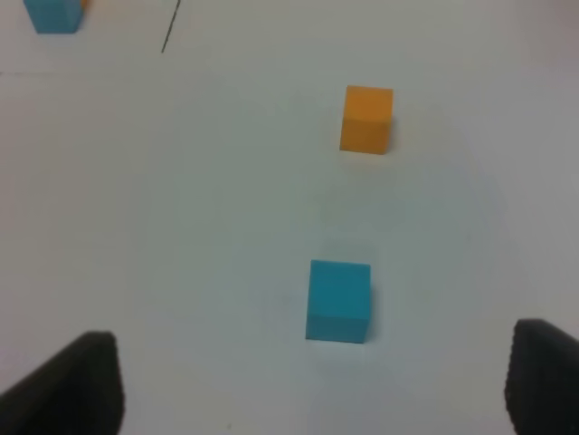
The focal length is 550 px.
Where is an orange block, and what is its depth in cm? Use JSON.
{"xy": [366, 119], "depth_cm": 46.2}
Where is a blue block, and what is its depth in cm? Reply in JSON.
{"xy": [339, 300], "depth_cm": 36.1}
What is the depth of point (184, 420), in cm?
35.1
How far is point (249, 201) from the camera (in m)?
0.460
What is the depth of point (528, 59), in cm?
57.7
